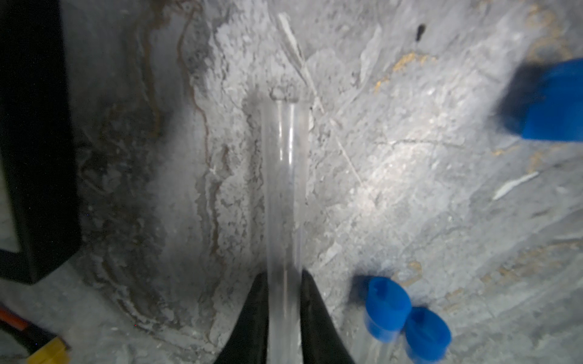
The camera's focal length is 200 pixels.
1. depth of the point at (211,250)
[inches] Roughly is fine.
Approximately 3 inches
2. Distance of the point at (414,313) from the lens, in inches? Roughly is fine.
Approximately 4 inches
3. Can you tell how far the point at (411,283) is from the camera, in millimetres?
Approximately 89 millimetres
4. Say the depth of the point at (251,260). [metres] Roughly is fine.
Approximately 0.09 metres
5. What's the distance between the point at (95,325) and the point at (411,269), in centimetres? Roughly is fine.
Approximately 16 centimetres
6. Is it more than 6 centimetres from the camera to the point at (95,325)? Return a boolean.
True
